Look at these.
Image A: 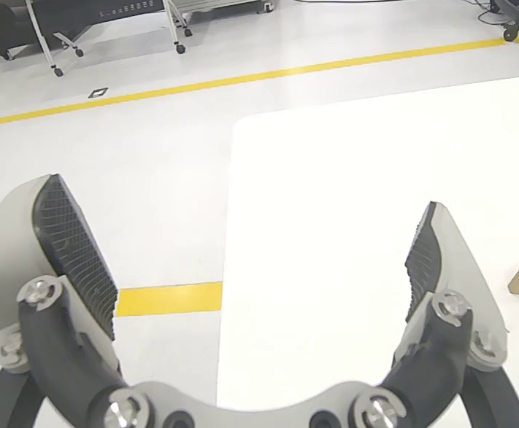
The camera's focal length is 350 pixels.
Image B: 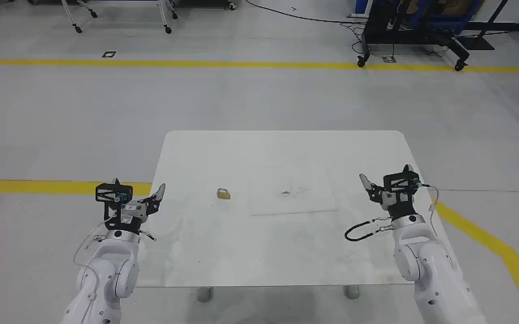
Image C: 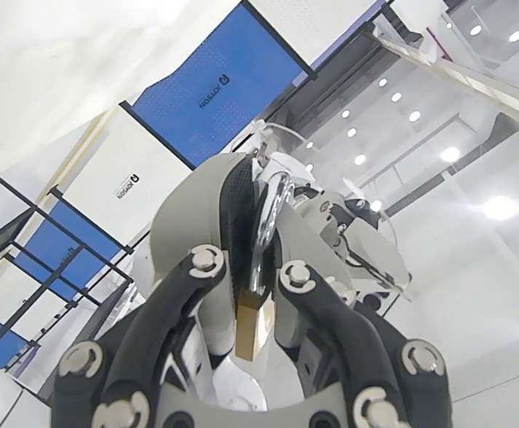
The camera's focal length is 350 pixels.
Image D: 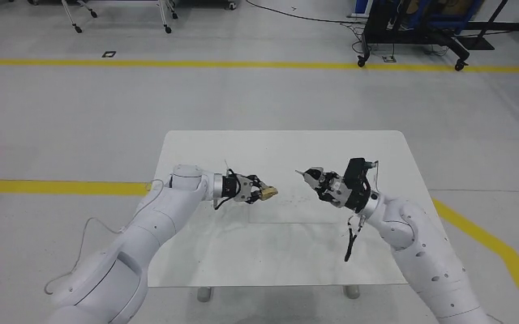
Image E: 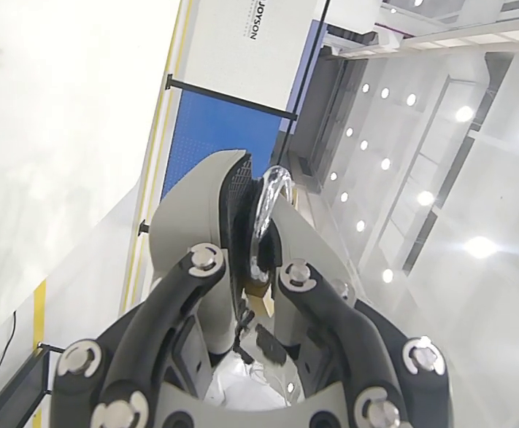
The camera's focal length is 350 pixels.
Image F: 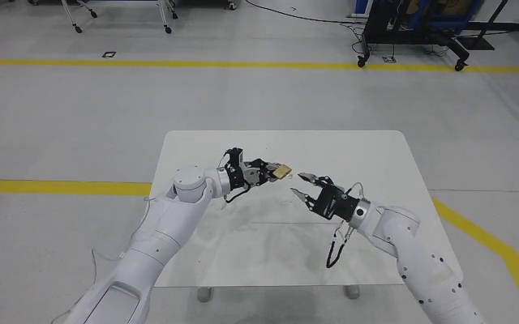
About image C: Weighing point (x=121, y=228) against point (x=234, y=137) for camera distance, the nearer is point (x=234, y=137).
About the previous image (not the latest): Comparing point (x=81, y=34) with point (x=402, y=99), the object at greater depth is point (x=402, y=99).
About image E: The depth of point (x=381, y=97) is 448.9 inches.
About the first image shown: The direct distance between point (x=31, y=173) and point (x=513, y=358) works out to 89.0 inches.
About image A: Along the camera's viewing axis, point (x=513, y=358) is 10.0 inches out.
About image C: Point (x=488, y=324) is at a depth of 286.5 inches.
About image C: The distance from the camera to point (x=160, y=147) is 143.8 inches.
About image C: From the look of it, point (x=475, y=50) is 396.0 inches from the camera.
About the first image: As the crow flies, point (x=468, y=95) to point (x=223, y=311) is 16.8 inches.
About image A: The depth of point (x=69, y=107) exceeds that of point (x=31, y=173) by 18.3 inches.
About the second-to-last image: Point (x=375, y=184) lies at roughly 433.1 inches from the camera.
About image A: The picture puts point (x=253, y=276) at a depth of 13.2 inches.
